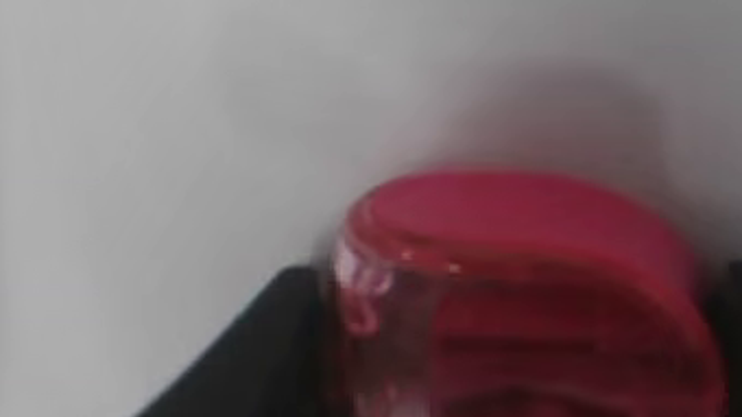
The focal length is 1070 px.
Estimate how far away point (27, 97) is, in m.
0.116
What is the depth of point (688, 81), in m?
0.113
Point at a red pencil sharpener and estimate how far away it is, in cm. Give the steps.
Position in the image: (531, 370)
Edge pixels: (339, 367), (717, 353)
Size in the image = √((717 - 339)² + (367 - 353)²) = 378 px
Actual size ≈ 3.7 cm
Distance = focal length · actual size / size in the image = 1070 · 3.7 / 378 = 10.5 cm
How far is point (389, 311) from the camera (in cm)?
10.2
